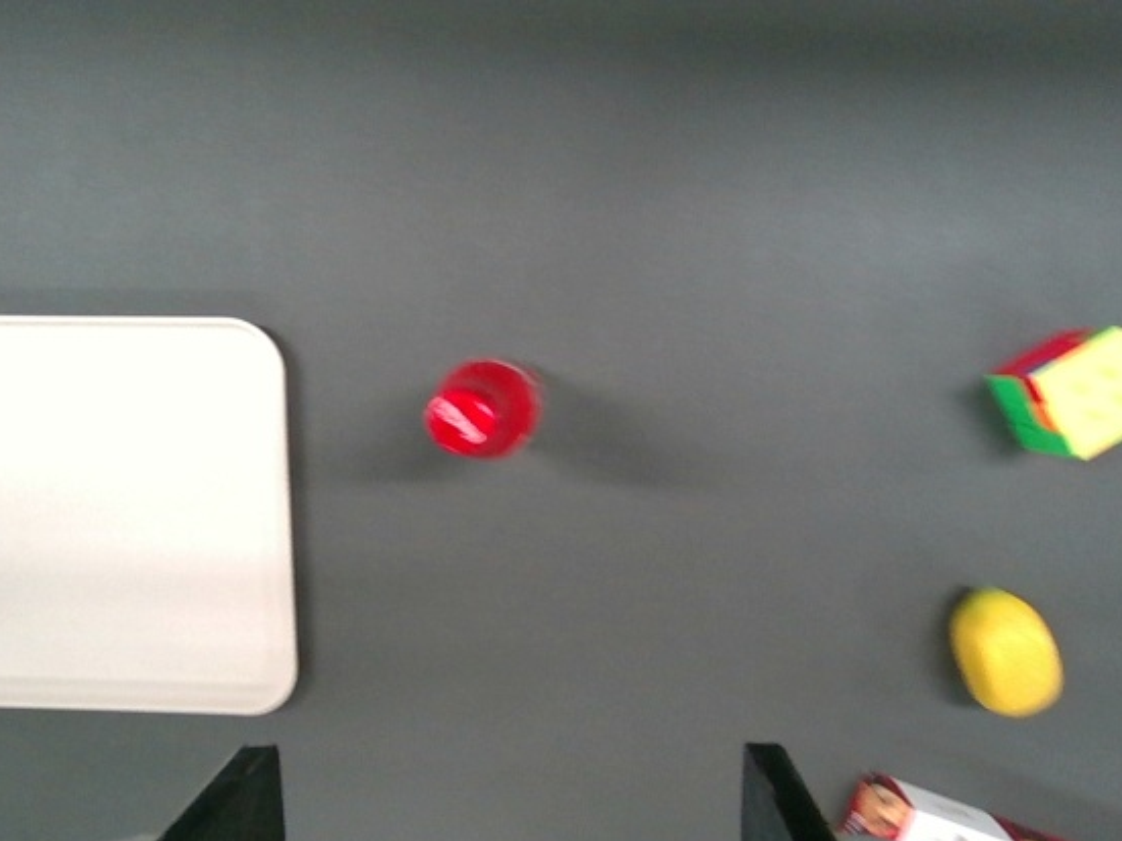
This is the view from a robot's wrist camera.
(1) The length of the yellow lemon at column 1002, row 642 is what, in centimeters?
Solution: Roughly 8.1 cm
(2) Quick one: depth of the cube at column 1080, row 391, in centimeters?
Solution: Roughly 44.5 cm
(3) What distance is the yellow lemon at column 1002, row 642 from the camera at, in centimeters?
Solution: Roughly 48.0 cm
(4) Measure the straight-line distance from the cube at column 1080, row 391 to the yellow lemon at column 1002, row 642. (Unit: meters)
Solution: Roughly 0.156 m
